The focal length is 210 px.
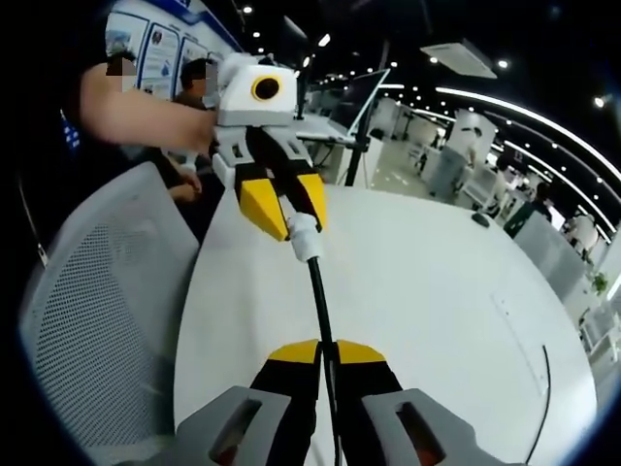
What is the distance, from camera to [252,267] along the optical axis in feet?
0.963

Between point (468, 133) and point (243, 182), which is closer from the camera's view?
point (243, 182)

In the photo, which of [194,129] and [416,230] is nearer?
[194,129]

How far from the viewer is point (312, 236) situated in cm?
12.7

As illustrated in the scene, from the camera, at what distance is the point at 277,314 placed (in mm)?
241

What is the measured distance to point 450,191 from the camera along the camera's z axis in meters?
2.931

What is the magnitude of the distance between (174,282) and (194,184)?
2.474 feet

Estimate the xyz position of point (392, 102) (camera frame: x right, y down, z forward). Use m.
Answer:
(1.968, -3.660, 4.271)

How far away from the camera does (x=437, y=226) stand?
1.758 ft

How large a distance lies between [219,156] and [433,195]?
12.260 feet

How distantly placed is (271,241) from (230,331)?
6.98 inches

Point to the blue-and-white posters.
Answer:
(145, 38)

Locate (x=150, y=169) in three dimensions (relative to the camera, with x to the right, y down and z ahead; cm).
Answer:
(-24.0, -10.3, 20.9)

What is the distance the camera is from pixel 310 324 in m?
0.238

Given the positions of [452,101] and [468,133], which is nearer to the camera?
[468,133]

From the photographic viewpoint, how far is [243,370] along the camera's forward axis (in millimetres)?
175

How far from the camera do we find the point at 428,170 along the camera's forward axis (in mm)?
3383

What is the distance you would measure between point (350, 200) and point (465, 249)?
359 mm
